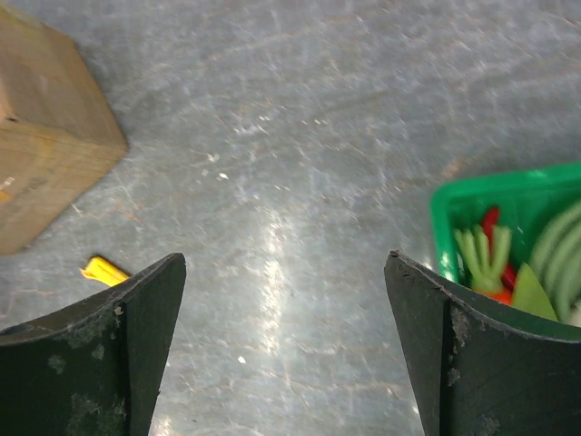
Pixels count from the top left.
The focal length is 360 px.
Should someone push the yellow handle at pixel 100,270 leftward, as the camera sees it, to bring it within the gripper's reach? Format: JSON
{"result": "no"}

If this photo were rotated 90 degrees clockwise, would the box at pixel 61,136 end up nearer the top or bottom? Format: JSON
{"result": "top"}

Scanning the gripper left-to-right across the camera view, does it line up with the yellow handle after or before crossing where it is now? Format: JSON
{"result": "before"}

